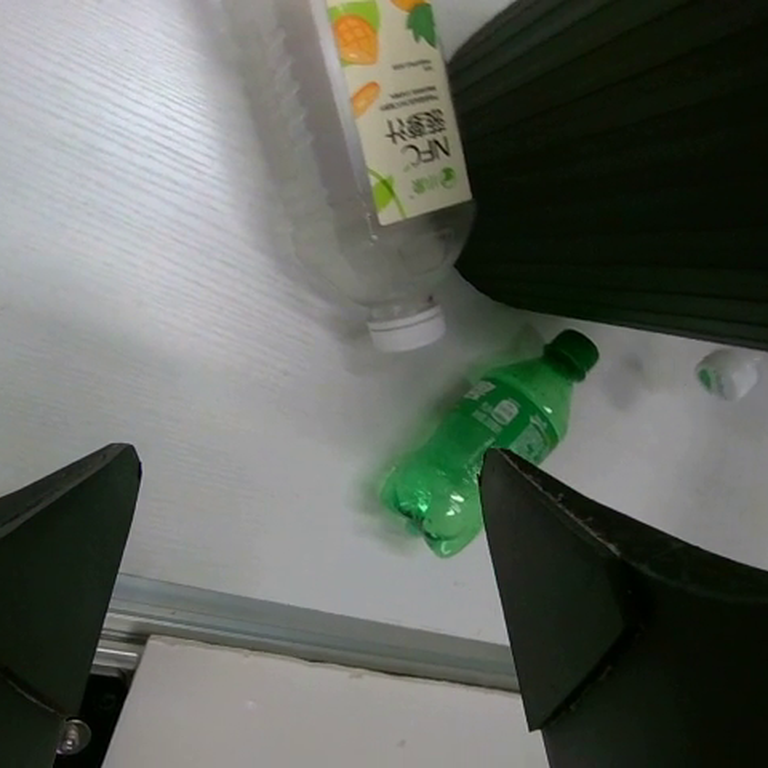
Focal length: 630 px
Question: distance left right from fingers to the green label near column 520, row 428?
a. right: 11.2 centimetres b. left: 11.2 centimetres
Answer: a

Question: How far is it, along the gripper's heading, from the fingertips to the green label near column 520, row 428?
a. 5.7 centimetres b. 12.6 centimetres c. 1.2 centimetres d. 2.6 centimetres
Answer: b

